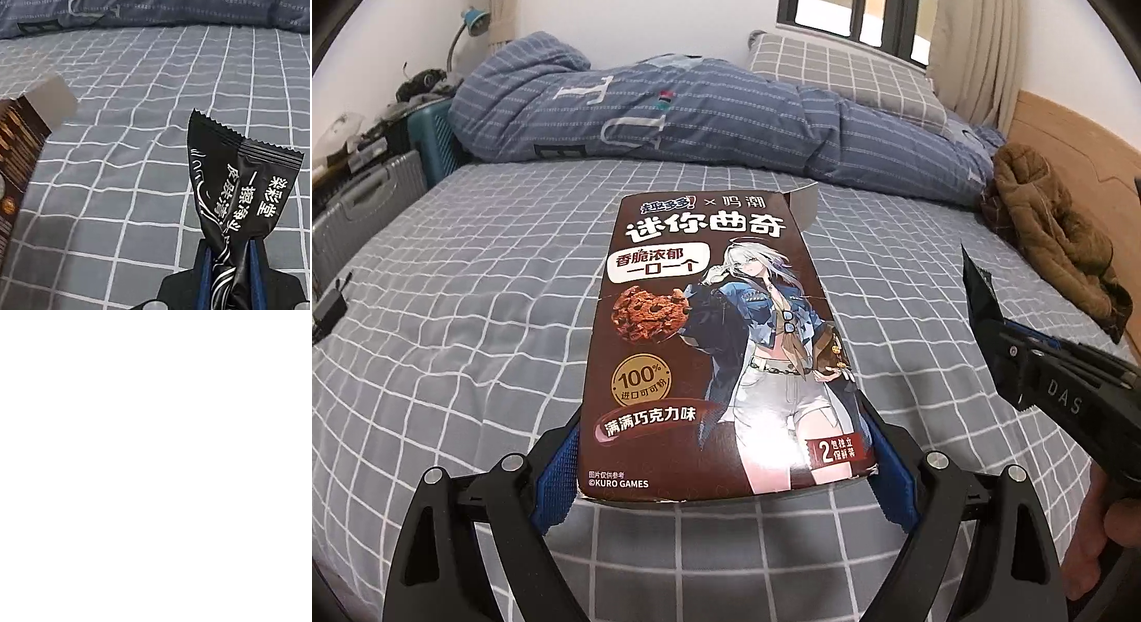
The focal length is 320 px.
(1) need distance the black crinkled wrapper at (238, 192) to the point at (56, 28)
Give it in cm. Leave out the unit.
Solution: 81.8
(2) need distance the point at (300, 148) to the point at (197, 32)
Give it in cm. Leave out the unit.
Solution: 41.5
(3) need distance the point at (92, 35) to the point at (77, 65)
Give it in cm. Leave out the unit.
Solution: 17.0
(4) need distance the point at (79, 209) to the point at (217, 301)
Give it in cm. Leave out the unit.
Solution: 21.7
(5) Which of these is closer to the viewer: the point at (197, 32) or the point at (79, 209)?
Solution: point at (79, 209)
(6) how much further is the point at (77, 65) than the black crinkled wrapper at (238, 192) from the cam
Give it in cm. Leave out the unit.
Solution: 47.5
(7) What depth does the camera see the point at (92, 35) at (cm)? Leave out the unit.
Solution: 72.7
